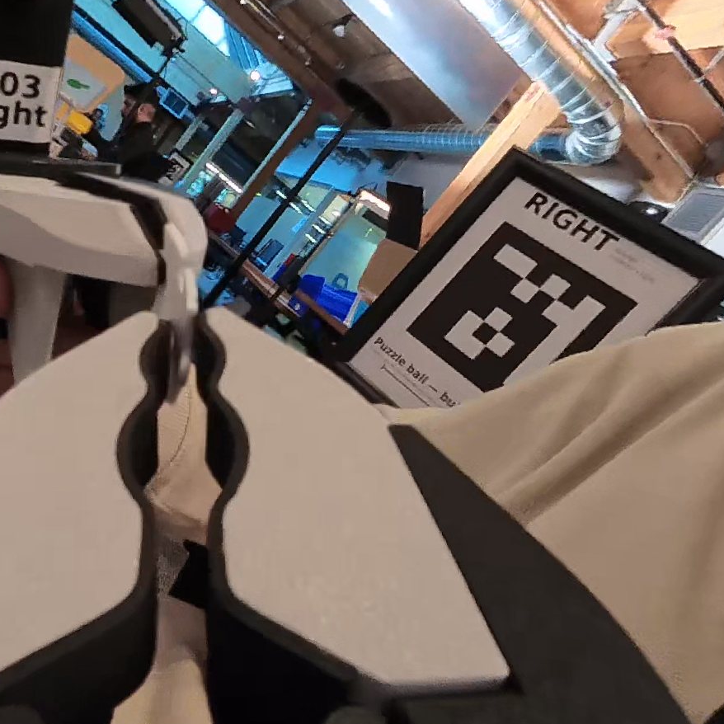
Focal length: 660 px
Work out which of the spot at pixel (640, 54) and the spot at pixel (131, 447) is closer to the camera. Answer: The spot at pixel (131, 447).
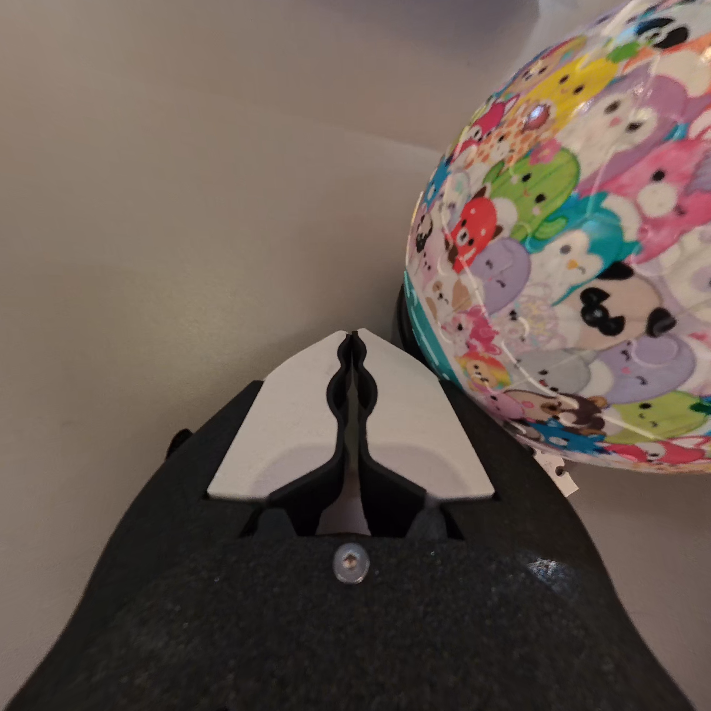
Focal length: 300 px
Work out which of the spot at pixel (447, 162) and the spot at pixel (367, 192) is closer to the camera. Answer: The spot at pixel (447, 162).
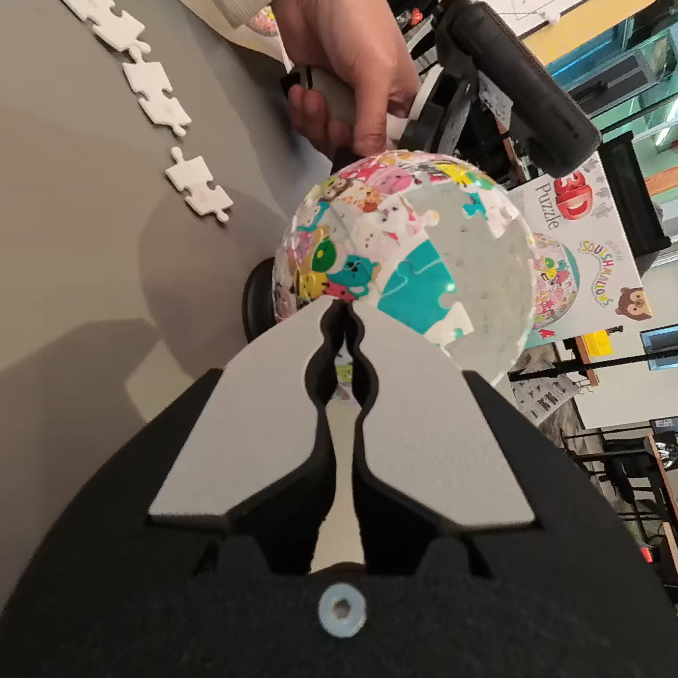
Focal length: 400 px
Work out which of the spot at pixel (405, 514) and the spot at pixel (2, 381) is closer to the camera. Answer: The spot at pixel (405, 514).
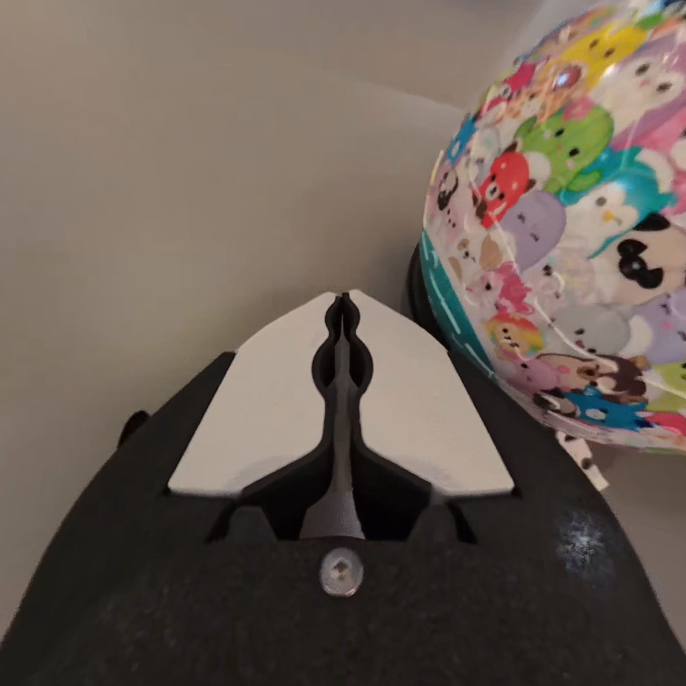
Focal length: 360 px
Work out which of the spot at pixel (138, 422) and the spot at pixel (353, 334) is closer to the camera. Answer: The spot at pixel (353, 334).
